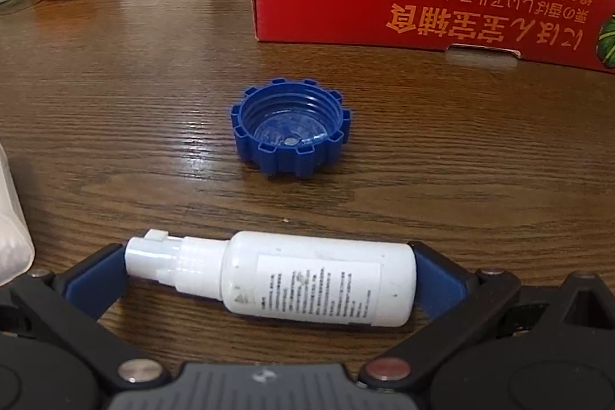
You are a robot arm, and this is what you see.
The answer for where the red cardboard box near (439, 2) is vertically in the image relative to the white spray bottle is up.
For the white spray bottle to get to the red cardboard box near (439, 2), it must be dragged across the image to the right.
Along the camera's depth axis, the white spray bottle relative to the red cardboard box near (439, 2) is closer.
